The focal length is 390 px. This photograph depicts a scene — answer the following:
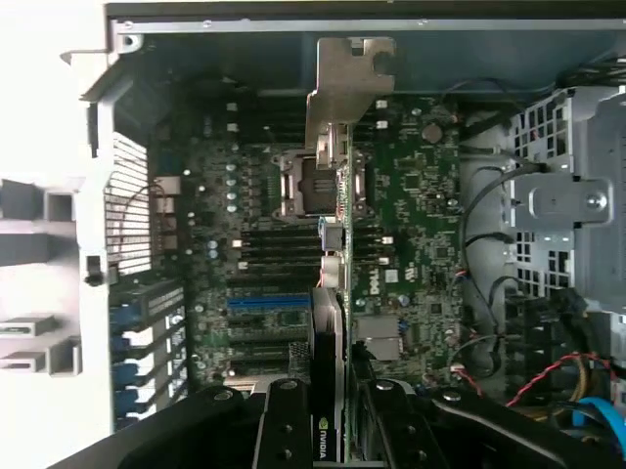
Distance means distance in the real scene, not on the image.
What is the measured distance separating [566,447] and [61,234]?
45.6 centimetres

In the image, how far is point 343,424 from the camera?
127mm

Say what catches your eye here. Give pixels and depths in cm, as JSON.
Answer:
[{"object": "processor socket", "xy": [303, 186], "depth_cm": 39.1}, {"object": "gpu", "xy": [337, 244], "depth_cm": 15.1}, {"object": "board", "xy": [411, 225], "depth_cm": 39.8}, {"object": "drive cage", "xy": [577, 205], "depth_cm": 32.1}]

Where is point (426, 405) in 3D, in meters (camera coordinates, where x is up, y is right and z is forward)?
(-0.043, 0.029, 0.098)

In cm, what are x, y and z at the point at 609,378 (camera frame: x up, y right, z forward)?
(-11.8, 25.2, 32.2)

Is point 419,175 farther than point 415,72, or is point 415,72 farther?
point 419,175

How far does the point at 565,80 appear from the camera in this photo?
35.4 centimetres

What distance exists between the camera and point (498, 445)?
85mm

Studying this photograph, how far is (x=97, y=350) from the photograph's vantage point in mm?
241

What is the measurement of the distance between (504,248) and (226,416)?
0.396 metres

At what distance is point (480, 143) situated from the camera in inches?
16.33

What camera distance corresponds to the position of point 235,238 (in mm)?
389

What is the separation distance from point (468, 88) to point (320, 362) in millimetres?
346

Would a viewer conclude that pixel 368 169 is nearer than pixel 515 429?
No

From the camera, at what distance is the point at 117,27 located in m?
0.240

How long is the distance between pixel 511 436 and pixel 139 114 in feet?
1.052

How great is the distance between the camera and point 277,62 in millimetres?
317
